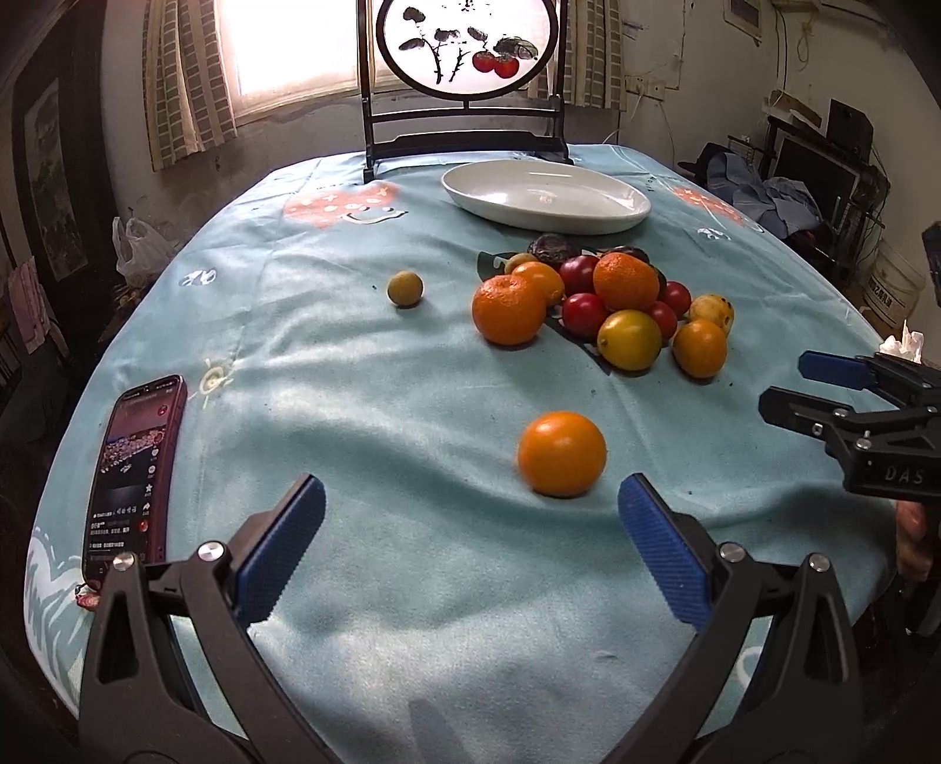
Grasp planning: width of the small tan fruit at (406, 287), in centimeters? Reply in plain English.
Measured across, the small tan fruit at (406, 287) comes to 2.6 cm.
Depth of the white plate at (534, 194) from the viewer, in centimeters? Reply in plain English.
From where the picture was taken, the white plate at (534, 194) is about 43.0 cm away.
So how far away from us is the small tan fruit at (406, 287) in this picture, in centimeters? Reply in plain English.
The distance from the camera to the small tan fruit at (406, 287) is 25.3 cm.
